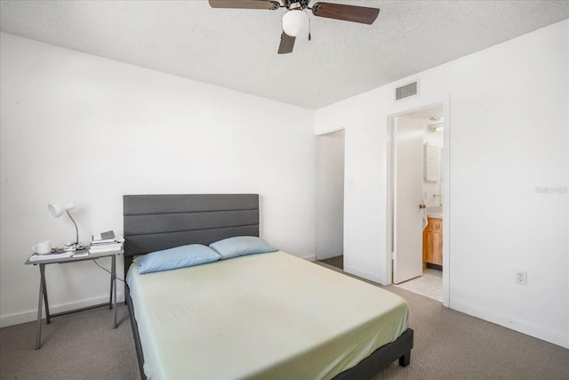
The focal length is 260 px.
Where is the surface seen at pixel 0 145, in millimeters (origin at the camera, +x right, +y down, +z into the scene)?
(-2631, -412, 2402)

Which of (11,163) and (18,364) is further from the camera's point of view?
(11,163)

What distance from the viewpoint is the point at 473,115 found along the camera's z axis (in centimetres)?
267

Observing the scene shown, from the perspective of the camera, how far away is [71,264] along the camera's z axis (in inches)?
106

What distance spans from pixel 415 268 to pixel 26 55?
5222mm

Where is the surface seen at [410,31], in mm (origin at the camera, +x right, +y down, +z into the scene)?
(1114, -1401, 2297)

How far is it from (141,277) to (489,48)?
3.99 m

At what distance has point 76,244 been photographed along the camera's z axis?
8.32ft

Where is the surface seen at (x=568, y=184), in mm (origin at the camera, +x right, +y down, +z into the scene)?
(2333, -44, 2131)

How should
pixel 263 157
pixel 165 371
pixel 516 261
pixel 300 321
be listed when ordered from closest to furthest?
pixel 165 371, pixel 300 321, pixel 516 261, pixel 263 157

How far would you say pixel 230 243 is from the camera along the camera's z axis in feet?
10.3

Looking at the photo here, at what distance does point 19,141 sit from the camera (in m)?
2.47

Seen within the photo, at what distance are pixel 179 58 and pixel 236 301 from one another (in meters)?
2.55

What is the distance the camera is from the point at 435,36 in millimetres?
2373

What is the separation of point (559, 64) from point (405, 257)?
2.57 meters

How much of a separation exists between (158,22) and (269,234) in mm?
2971

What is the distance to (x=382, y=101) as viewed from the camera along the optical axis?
3.54 m

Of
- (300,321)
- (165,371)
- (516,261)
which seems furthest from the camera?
(516,261)

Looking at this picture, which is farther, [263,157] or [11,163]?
[263,157]

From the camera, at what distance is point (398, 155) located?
11.7ft

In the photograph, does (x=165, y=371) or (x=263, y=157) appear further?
(x=263, y=157)

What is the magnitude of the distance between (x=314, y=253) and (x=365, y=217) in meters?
1.30

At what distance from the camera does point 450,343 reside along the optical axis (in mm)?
2203
